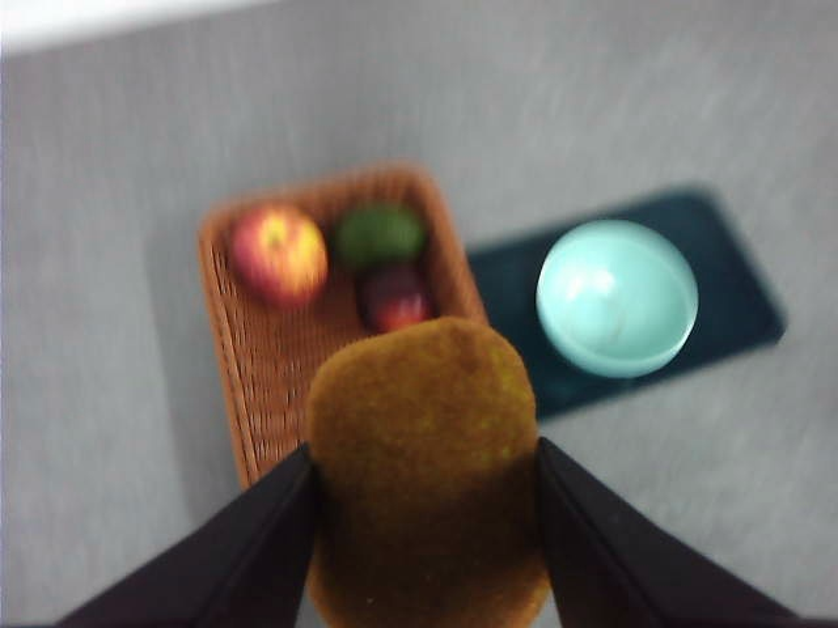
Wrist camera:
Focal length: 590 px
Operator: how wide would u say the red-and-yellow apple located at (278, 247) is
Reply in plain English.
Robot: 0.072 m wide.
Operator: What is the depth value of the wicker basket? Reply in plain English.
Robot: Looks like 0.476 m.
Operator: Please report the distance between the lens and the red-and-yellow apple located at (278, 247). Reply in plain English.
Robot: Somewhere near 0.444 m.
